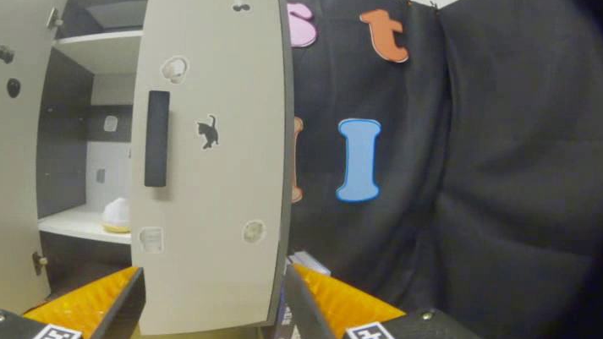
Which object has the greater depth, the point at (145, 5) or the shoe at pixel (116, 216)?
the point at (145, 5)

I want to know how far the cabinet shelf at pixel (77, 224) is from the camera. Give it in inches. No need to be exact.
The cabinet shelf at pixel (77, 224) sits about 16 in away.

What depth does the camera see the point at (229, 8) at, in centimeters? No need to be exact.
35 cm or so.

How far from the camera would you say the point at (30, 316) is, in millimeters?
Roughly 47 mm.

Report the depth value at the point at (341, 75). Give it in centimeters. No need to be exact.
It's 91 cm away.

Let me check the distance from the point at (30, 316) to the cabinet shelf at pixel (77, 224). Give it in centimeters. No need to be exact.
My estimate is 52 cm.

